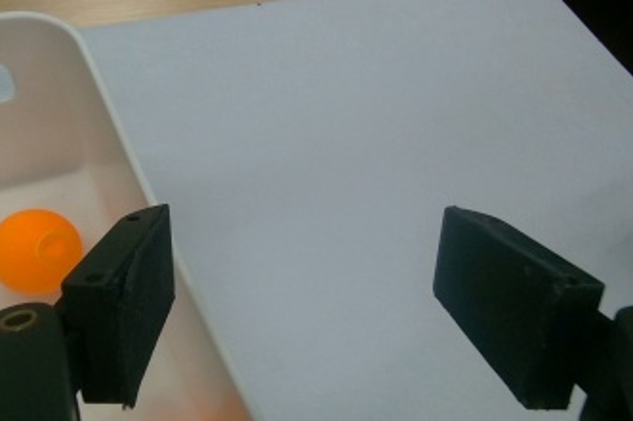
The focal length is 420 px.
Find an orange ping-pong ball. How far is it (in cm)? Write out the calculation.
Position in the image: (35, 242)
Endpoints: (34, 210), (34, 292)
Size in the image = 292 - 210 = 82 px
Physical size ~ 4.0 cm
Distance = focal length * physical size / size in the image = 420 * 4.0 / 82 = 20.5 cm
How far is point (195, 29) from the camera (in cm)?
32.2
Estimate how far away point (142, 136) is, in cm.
27.2
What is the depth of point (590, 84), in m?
0.43
